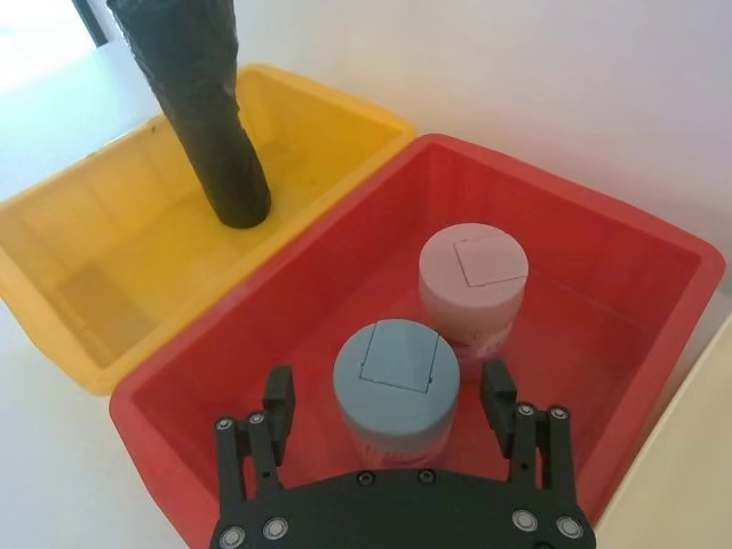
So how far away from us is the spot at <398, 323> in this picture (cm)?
19.5 cm.
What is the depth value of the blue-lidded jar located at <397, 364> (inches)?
Around 7.3 in.
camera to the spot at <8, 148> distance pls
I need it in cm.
Maybe 48.7 cm.
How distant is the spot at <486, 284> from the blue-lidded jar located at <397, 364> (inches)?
The distance is about 2.3 in.
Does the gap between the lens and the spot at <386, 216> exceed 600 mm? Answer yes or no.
No
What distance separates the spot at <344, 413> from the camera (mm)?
177 mm or so.
